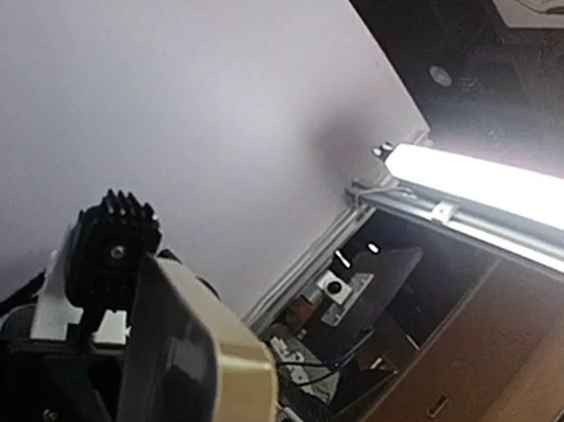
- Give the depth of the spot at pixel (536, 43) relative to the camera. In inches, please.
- Approx. 83 in
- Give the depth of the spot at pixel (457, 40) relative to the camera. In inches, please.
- Approx. 99 in
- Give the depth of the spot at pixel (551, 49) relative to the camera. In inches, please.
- Approx. 81 in
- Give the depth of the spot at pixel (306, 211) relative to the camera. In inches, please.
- Approx. 35 in
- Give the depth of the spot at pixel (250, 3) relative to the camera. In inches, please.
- Approx. 30 in
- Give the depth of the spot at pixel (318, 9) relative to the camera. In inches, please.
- Approx. 32 in
